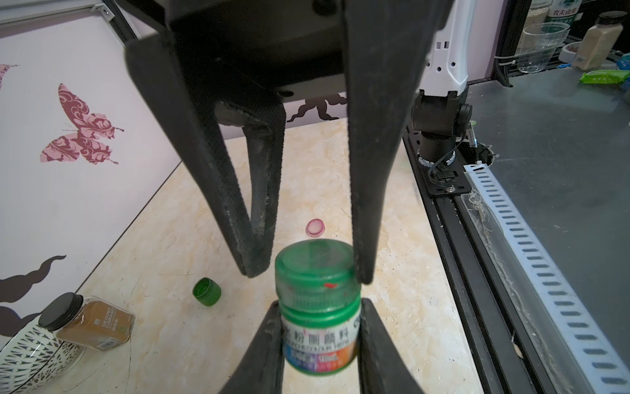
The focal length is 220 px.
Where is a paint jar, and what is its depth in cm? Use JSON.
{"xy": [318, 288], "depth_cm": 7.3}
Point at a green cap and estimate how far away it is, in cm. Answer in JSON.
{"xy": [206, 290], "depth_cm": 34.7}
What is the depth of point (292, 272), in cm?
7.7
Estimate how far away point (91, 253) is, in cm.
52.1
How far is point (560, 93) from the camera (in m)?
0.530
